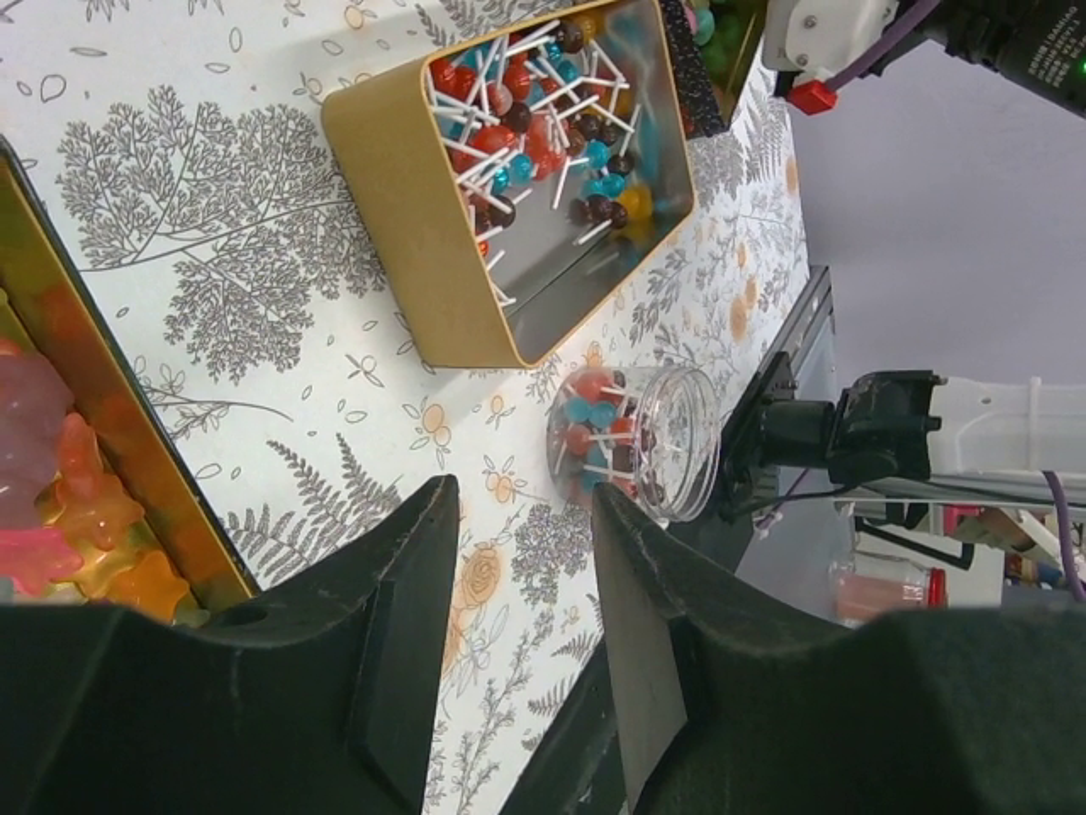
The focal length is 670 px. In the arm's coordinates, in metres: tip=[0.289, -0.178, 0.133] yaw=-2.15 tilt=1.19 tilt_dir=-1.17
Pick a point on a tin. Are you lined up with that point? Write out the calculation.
Tin: at (136, 467)
Spot straight below the gripper: (243, 468)
Offset right in the image ≈ -0.043 m
Offset up in the image ≈ 0.004 m
Image right, in the arm's axes = (cos(yaw), sin(yaw)) = (cos(-2.15), sin(-2.15)) = (-0.547, -0.837)
Image up, in the arm's axes = (-sin(yaw), cos(yaw)) = (0.837, -0.547)
Move = offset right × image right + offset up × image up = -0.043 × (-0.547, -0.837) + 0.004 × (0.837, -0.547) = (0.027, 0.034) m
New position = tip + move = (0.289, -0.178) + (0.027, 0.034) = (0.316, -0.144) m
Distance to move = √(0.027² + 0.034²) = 0.043 m
Lined up (within 0.02 m)? 0.043 ≥ 0.02, so no
